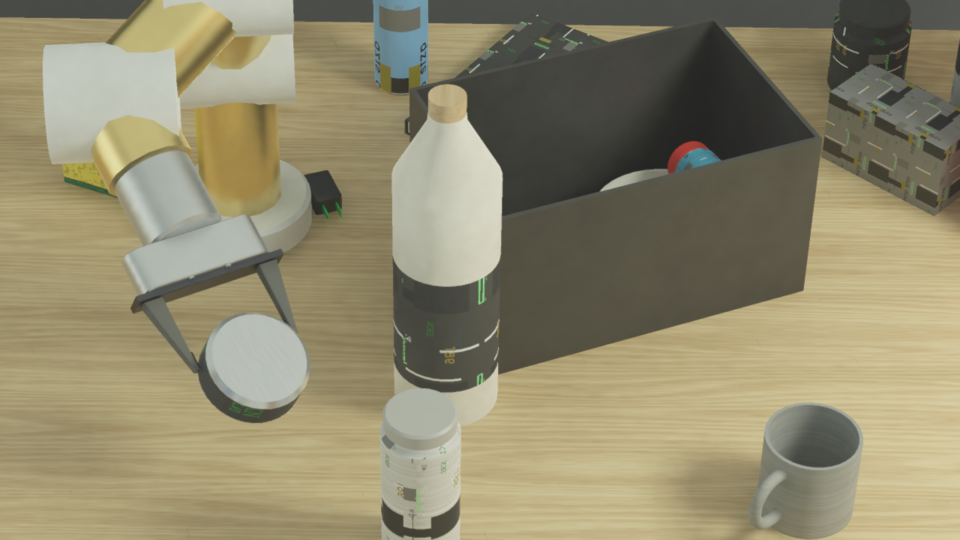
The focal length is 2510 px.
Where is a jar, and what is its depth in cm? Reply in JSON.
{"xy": [869, 38], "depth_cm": 242.1}
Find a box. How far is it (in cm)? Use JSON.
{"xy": [895, 138], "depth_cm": 232.5}
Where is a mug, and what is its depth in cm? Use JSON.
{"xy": [799, 487], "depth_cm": 197.9}
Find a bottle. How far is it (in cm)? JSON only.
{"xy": [447, 259], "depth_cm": 199.3}
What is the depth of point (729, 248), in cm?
218.1
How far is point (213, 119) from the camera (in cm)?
220.4
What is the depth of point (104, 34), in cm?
255.2
